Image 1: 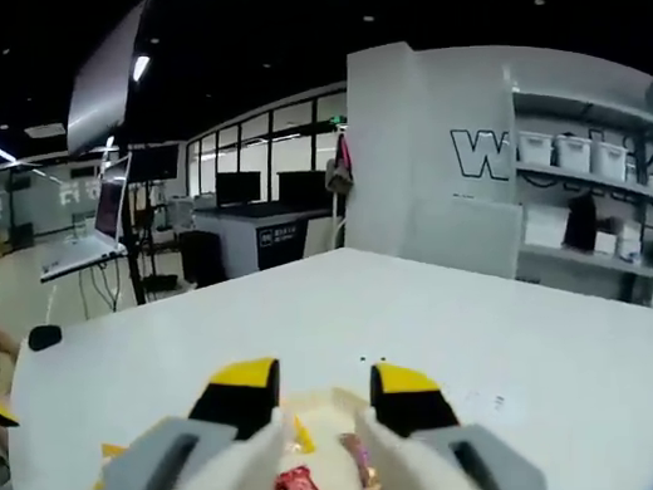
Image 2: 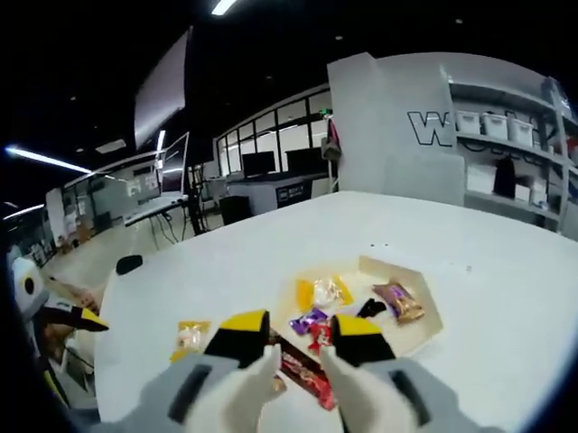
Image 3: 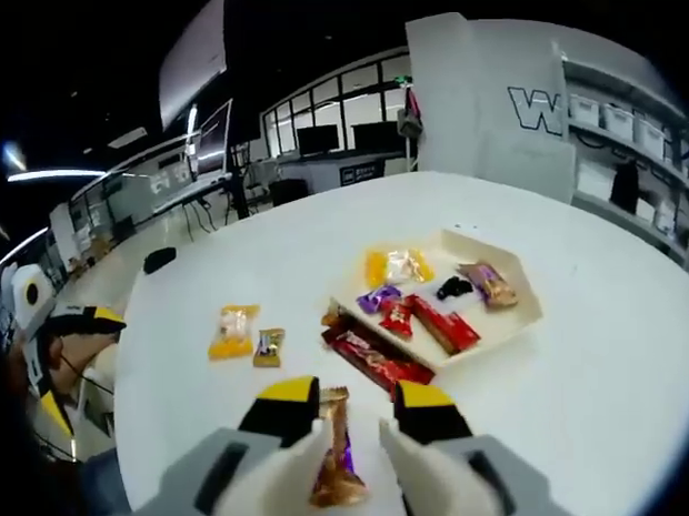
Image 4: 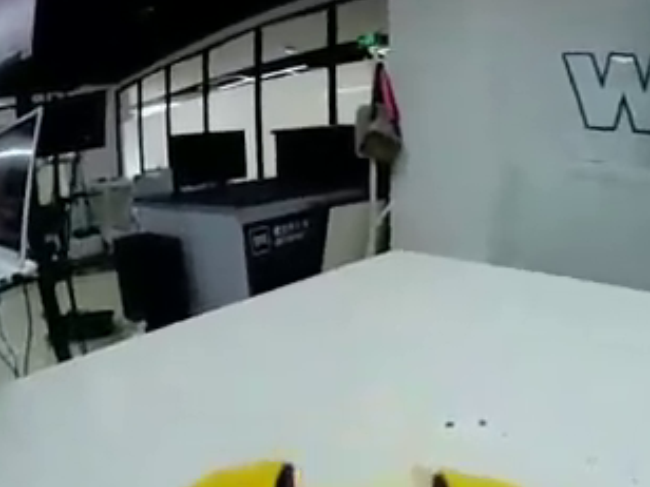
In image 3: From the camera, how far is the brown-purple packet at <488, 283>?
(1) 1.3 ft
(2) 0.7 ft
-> 2
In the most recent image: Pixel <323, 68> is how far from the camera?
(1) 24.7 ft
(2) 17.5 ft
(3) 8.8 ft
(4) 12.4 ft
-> 4
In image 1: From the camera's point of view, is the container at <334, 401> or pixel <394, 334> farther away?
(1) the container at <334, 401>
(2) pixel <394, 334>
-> 2
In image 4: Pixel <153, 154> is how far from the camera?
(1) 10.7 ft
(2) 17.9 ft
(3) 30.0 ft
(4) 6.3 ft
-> 2
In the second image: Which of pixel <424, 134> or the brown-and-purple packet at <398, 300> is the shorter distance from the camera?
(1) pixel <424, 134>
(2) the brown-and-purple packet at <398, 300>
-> 2
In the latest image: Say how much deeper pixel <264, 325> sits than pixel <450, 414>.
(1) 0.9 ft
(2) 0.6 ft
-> 1
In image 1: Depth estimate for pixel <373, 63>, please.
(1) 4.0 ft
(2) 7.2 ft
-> 2
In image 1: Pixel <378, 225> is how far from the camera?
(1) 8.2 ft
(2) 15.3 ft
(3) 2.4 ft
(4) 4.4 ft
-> 1
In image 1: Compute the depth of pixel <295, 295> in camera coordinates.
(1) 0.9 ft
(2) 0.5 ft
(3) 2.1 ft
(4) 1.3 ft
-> 3
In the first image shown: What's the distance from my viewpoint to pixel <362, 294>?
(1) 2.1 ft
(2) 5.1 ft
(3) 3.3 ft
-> 1
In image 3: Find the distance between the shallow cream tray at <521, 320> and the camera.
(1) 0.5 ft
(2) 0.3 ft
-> 1
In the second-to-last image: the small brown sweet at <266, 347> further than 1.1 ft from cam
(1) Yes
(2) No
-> 2
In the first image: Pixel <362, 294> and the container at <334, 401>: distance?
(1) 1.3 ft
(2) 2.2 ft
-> 1
